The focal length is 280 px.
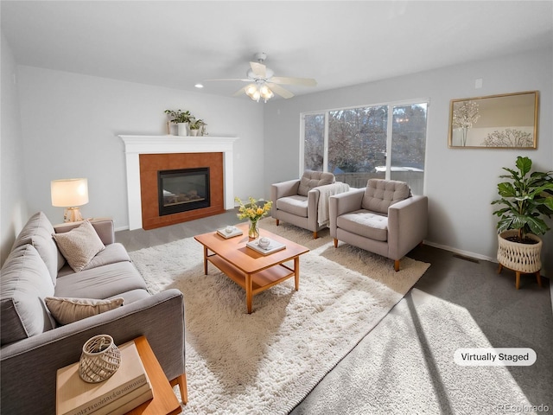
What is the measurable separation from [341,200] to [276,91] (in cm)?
163

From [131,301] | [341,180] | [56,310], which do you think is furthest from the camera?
[341,180]

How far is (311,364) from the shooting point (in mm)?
1900

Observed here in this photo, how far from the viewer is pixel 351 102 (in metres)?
4.77

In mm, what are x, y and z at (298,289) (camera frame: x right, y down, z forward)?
(219, 812, 2826)

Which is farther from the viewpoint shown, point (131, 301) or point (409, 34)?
point (409, 34)

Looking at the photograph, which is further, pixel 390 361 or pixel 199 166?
pixel 199 166

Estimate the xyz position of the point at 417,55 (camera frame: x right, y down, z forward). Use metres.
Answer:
(1.58, -1.70, 3.19)

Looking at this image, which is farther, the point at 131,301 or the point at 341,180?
the point at 341,180

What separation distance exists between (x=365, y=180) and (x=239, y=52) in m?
2.92

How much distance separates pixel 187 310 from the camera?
249 centimetres

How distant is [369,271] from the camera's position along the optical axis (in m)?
3.21

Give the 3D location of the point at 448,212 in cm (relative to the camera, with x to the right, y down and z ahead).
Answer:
(229, 6, 379)

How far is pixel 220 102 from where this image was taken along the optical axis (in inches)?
227

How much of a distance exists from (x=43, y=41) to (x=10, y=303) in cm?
294

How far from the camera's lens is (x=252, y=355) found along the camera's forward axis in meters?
1.97

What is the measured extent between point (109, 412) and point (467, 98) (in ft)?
14.2

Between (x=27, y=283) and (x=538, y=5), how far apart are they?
12.3 ft

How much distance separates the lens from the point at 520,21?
7.66ft

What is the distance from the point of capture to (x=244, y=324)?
2.30m

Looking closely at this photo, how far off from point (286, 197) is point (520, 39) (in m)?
3.44

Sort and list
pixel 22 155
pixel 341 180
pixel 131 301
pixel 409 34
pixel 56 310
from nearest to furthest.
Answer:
pixel 56 310 → pixel 131 301 → pixel 409 34 → pixel 22 155 → pixel 341 180

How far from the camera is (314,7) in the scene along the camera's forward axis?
2.13 metres
